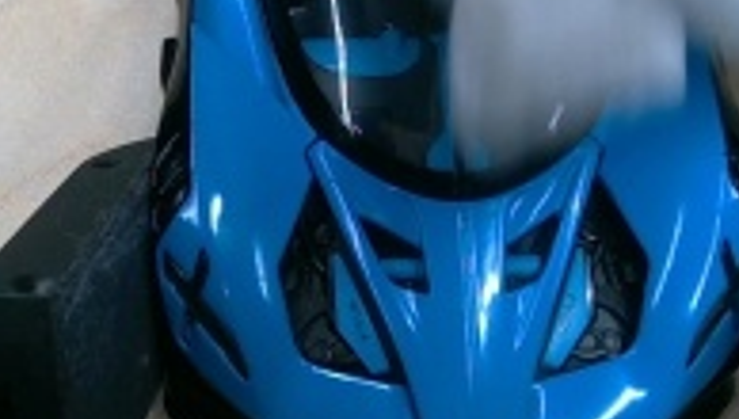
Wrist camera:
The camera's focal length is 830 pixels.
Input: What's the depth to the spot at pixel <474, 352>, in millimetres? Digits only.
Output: 76
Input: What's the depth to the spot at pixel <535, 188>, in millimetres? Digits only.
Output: 79
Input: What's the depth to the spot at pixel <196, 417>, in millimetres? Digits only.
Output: 82
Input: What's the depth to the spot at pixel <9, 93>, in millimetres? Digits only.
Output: 122
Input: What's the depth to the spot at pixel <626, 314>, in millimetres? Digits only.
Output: 78
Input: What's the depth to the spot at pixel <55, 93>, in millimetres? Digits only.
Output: 122
